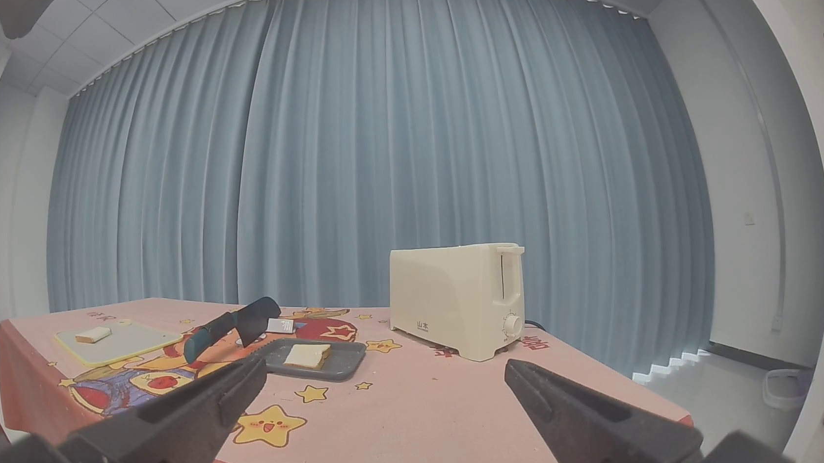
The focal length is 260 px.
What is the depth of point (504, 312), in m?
0.340
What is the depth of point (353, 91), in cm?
125.8
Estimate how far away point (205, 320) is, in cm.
52.3
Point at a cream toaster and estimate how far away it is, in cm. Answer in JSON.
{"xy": [461, 298], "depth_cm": 34.3}
